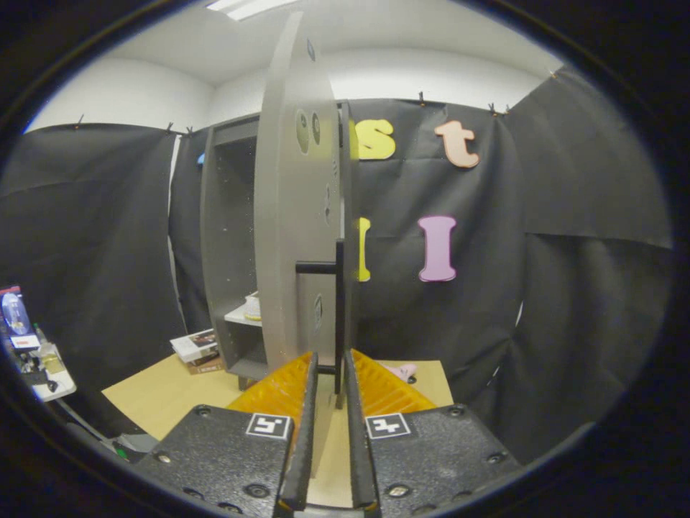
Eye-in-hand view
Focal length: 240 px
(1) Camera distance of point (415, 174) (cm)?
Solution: 96.3
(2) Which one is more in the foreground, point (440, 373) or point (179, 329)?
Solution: point (440, 373)
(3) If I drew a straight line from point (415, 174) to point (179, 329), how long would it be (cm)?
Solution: 150.9
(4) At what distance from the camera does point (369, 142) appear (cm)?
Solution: 97.8
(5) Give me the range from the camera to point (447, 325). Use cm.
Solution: 100.7
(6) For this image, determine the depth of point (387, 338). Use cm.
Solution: 105.7
